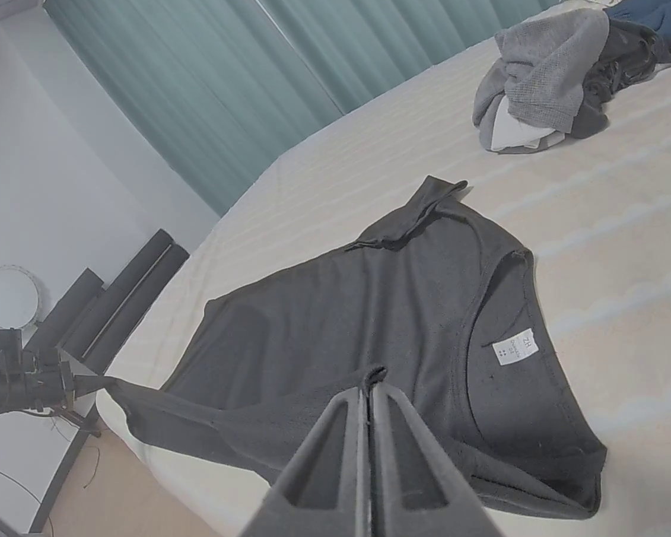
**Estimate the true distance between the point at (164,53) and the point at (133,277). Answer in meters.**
about 1.63 meters

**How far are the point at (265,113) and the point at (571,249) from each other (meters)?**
about 1.97 meters

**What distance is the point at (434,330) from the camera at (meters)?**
about 0.26 meters

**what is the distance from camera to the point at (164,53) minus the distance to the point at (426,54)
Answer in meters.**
about 0.43 meters

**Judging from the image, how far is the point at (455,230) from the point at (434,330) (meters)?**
about 0.12 meters

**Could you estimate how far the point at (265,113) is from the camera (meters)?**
about 1.81 meters

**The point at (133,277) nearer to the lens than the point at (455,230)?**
nope

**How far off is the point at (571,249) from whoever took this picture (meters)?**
about 0.22 meters

